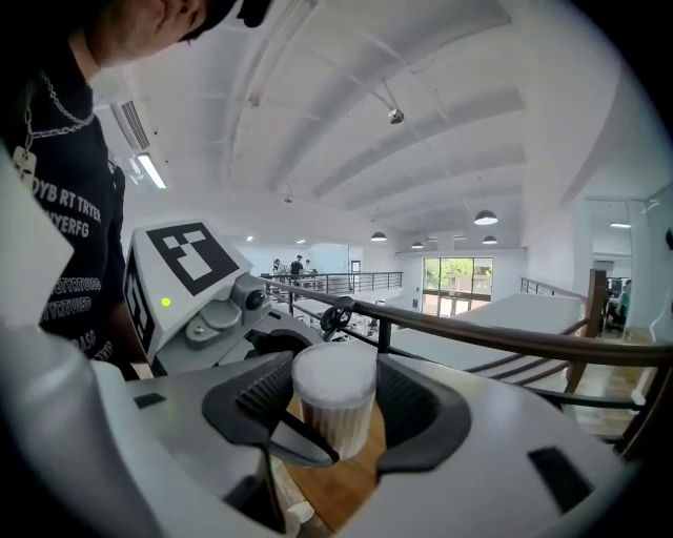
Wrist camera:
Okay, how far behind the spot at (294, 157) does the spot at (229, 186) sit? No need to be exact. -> My estimate is 67 cm.
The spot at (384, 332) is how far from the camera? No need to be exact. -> 84 cm, roughly.
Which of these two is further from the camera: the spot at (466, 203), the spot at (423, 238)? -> The spot at (423, 238) is further away.
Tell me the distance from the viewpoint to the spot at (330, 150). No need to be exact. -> 290 cm, roughly.
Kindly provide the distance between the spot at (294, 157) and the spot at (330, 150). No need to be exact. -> Roughly 78 cm.
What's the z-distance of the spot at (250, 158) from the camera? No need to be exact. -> 272 cm, roughly.
